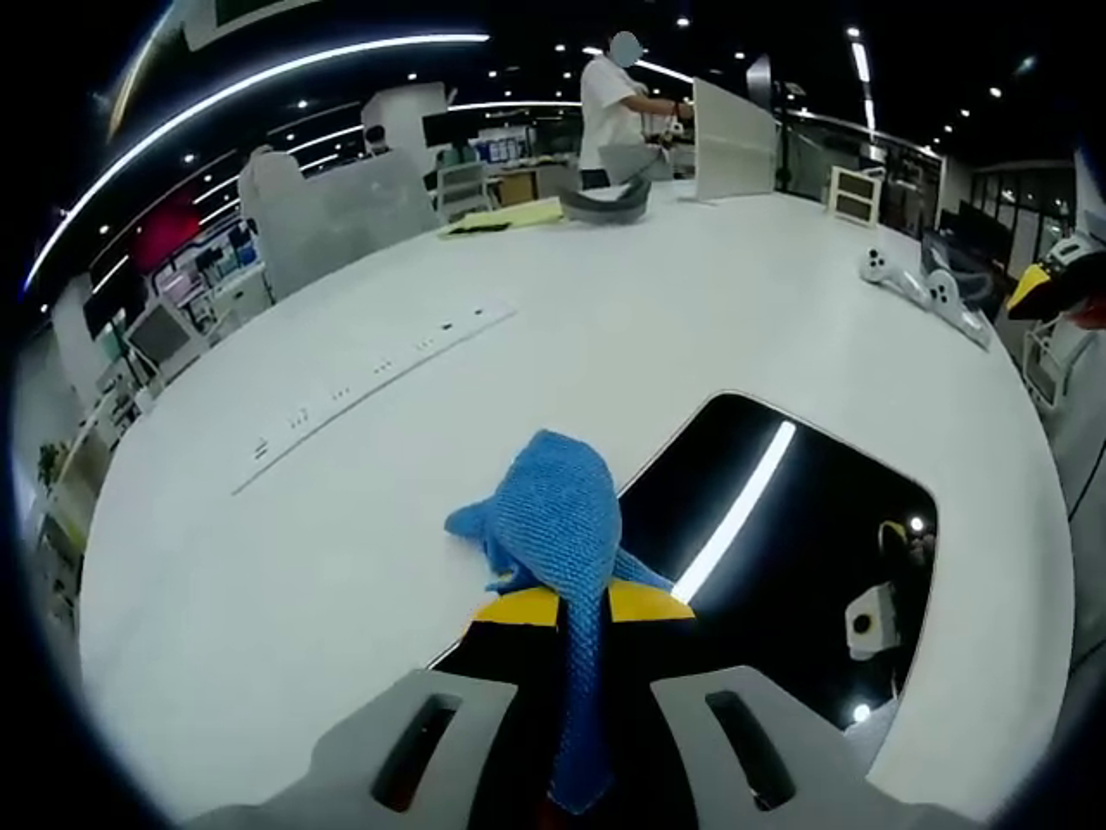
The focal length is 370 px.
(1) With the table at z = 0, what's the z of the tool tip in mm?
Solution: About 17 millimetres
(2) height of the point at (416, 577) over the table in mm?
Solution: About 0 millimetres
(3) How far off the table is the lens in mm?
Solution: About 138 millimetres
